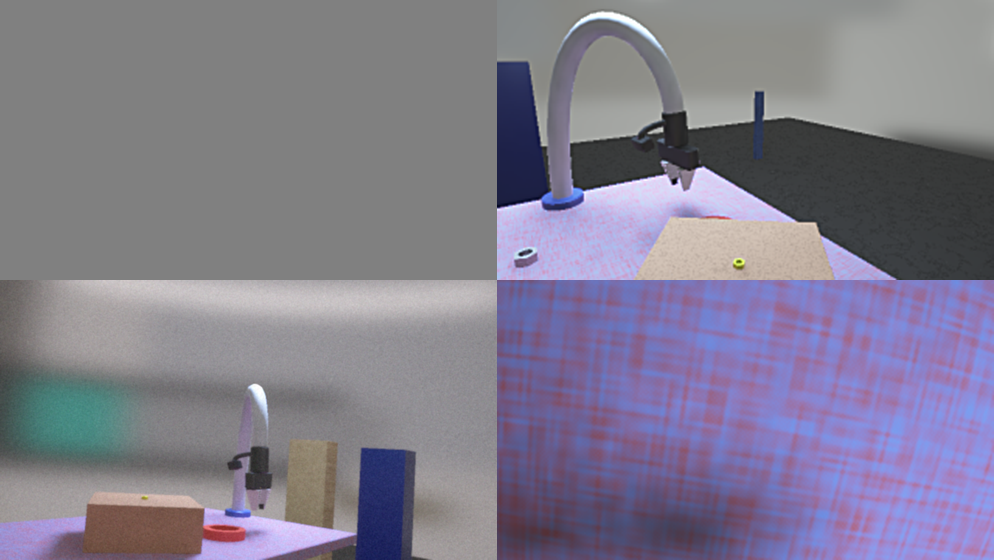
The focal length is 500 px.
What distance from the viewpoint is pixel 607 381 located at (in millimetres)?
163

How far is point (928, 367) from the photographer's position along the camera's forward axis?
170 mm

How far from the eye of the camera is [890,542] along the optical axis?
0.607 ft

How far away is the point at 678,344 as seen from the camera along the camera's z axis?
163 mm

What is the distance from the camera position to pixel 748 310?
162 millimetres

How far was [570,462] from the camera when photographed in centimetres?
16.9

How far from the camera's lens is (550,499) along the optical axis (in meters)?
0.171
